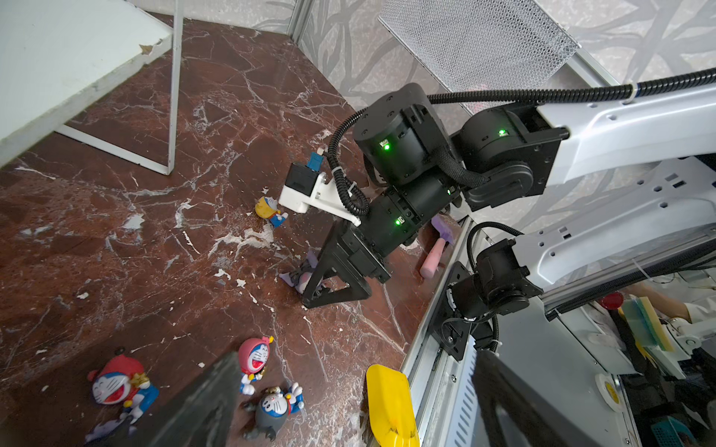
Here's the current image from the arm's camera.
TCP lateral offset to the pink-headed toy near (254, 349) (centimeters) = left: 9.5
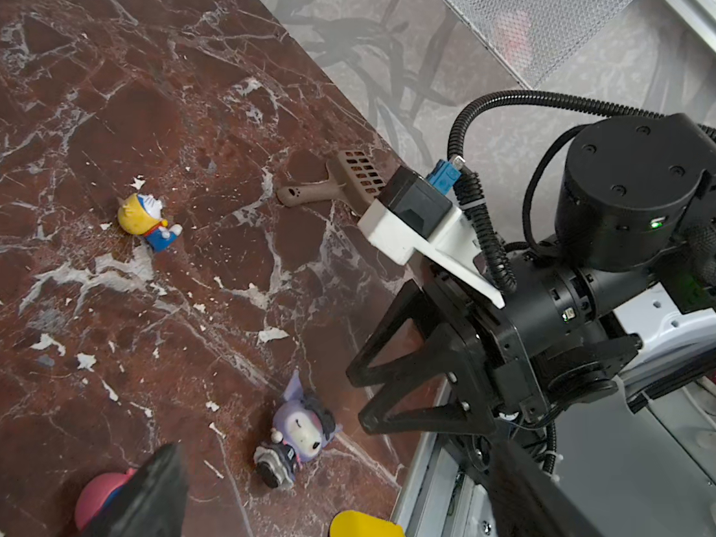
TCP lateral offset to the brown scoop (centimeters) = right: 2.6
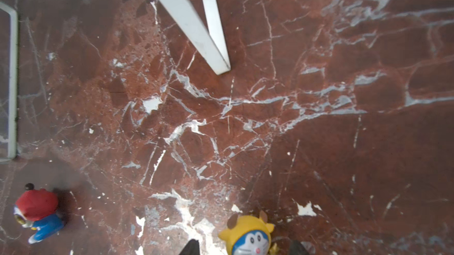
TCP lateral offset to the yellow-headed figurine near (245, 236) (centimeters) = right: 0.3
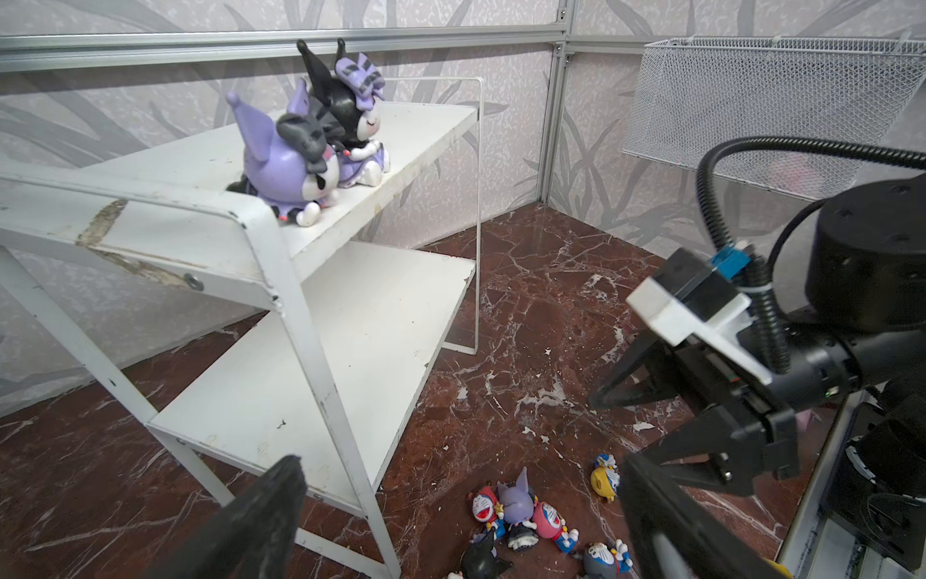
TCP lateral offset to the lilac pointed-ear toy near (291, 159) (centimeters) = left: 6.1
